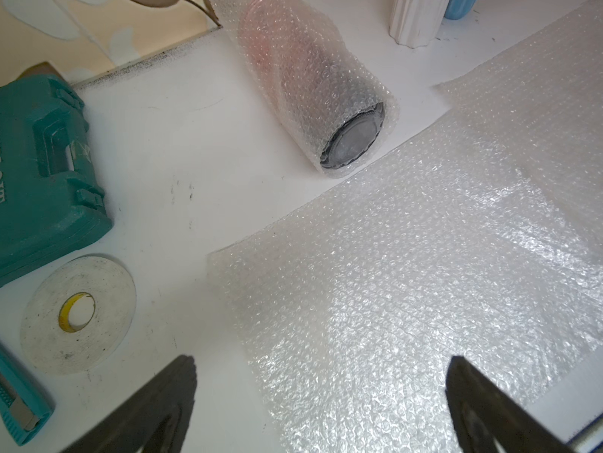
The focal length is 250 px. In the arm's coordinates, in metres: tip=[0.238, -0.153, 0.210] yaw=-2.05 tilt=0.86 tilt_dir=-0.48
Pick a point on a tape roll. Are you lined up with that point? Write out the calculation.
Tape roll: at (77, 314)
Going straight down, the gripper lands at: (320, 347)
Error right in the image ≈ -0.286 m
Error up in the image ≈ 0.034 m
Image right, in the arm's axes = (cos(yaw), sin(yaw)) = (cos(-2.05), sin(-2.05)) = (-0.461, -0.887)
Image up, in the arm's axes = (-sin(yaw), cos(yaw)) = (0.887, -0.461)
Move = error right * image right + error up * image up = -0.286 * (-0.461, -0.887) + 0.034 * (0.887, -0.461) = (0.162, 0.238) m
New position = tip + move = (0.238, -0.153) + (0.162, 0.238) = (0.400, 0.085) m
Length of the move = sqrt(0.162^2 + 0.238^2) = 0.288 m
Lined up (within 0.02 m)? 0.288 >= 0.02, so no
